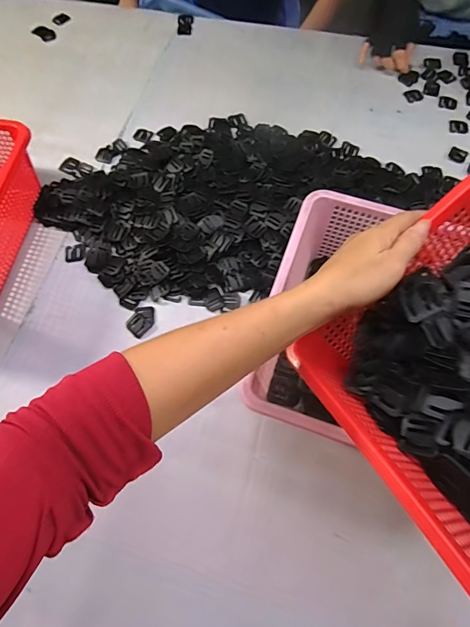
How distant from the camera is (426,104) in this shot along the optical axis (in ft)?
2.45

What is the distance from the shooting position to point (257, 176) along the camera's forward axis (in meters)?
0.64

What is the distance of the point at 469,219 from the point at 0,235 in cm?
61.6

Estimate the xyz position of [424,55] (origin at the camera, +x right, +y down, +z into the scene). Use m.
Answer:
(0.407, -0.552, 0.802)

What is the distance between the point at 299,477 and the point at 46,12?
3.674 ft

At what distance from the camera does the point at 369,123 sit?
0.73 m

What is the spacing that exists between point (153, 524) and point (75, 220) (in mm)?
482

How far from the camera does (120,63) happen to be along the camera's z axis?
2.640 feet

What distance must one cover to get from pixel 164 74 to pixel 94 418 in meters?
0.81

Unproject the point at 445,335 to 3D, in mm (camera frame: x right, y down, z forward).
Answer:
(183, 19, 324)

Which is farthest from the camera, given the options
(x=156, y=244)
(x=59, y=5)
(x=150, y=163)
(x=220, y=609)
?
(x=59, y=5)

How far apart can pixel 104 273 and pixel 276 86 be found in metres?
0.53

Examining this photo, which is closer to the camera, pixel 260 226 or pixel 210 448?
pixel 210 448

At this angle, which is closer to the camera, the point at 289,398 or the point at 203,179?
the point at 289,398

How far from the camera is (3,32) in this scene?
859 mm

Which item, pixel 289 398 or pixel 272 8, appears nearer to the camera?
pixel 289 398

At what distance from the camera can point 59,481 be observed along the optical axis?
0.21 meters

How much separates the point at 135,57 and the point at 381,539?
38.81 inches

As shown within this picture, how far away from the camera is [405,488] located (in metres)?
0.26

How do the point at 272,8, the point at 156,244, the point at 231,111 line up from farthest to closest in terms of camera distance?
the point at 272,8
the point at 231,111
the point at 156,244

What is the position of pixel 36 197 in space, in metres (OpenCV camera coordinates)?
(-0.333, -0.195, 0.628)

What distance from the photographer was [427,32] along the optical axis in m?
0.98

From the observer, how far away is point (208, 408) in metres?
0.52
